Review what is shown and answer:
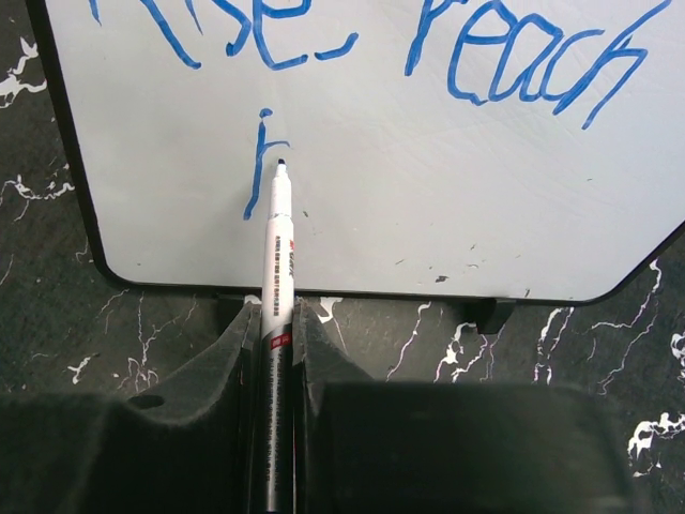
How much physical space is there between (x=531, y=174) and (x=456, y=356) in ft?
0.450

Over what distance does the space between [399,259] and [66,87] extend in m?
0.167

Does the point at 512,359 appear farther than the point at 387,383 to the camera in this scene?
Yes

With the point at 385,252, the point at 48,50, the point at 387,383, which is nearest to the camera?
the point at 387,383

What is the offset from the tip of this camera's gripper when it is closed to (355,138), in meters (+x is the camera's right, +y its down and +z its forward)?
(0.026, -0.066, 0.039)

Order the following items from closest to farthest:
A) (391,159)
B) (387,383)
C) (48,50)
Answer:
(387,383)
(48,50)
(391,159)

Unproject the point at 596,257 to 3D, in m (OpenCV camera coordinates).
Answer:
(0.137, 0.000, 0.263)

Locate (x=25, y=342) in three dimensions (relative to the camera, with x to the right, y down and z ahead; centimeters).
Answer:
(-17.3, 4.6, 23.6)

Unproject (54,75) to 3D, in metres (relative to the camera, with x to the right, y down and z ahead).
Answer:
(-0.098, -0.062, 0.149)

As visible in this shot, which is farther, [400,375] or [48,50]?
[400,375]

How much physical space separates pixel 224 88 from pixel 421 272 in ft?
0.470

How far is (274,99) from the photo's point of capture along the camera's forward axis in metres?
0.169

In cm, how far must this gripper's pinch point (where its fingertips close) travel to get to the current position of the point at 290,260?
1.9

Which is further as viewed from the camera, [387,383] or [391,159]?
[391,159]

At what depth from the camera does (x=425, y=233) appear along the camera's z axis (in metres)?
0.233

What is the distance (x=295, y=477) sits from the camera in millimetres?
106

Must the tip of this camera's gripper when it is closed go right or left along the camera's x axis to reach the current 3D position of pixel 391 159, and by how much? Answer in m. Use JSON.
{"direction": "right", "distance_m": 0.041}

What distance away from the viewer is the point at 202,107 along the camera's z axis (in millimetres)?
167

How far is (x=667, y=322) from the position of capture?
0.353 m

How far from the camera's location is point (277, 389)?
123 millimetres

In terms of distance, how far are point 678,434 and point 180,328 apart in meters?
0.351

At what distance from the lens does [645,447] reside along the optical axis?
0.337 m

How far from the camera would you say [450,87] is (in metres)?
0.175

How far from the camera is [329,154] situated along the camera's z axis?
19.0cm

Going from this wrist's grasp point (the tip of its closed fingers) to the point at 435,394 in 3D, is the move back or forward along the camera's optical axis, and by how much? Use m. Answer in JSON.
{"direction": "back", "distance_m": 0.113}

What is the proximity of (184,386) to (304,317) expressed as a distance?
5.1 cm

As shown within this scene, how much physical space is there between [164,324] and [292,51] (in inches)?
6.73
